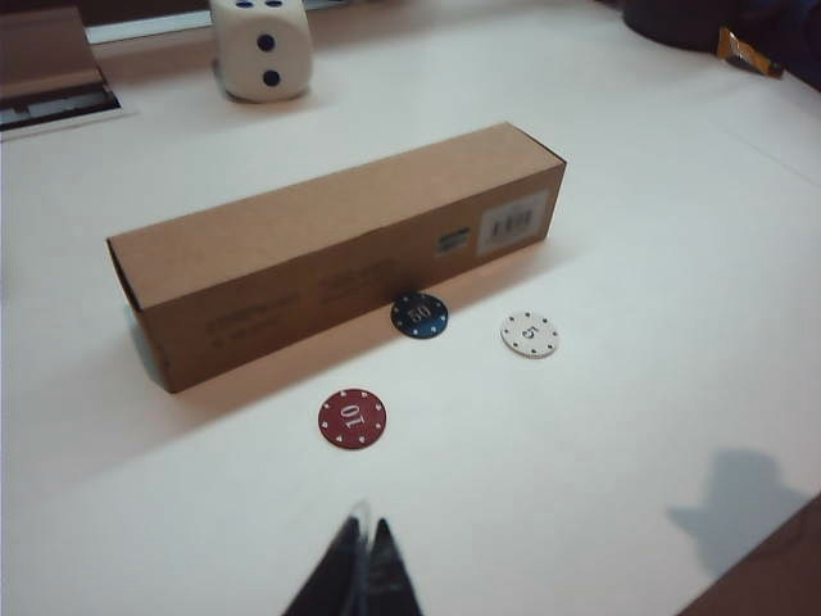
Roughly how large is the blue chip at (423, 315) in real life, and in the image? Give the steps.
Actual span: about 3.7 cm
Endpoints: (391, 315), (447, 315)
Span in the image = 447 - 391 = 56 px
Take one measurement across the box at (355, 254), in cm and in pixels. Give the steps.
Actual span: about 8.9 cm
Endpoints: (324, 177), (377, 305)
Span in the image = sqrt((377 - 324)^2 + (305 - 177)^2) = 139 px
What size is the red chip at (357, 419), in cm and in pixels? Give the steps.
Actual span: about 3.8 cm
Endpoints: (318, 419), (385, 419)
Span in the image = 385 - 318 = 67 px
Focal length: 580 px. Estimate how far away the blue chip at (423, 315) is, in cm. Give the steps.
Distance = focal length * actual span / span in the image = 580 * 3.7 / 56 = 38.3 cm
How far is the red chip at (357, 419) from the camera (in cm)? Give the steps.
Distance = focal length * actual span / span in the image = 580 * 3.8 / 67 = 32.9 cm
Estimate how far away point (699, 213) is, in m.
0.49
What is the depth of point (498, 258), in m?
0.44
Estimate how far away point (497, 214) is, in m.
0.40
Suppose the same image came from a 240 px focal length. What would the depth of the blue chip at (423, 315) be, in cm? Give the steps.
Distance = focal length * actual span / span in the image = 240 * 3.7 / 56 = 15.9 cm
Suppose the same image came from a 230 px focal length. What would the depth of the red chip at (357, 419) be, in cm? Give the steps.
Distance = focal length * actual span / span in the image = 230 * 3.8 / 67 = 13.0 cm
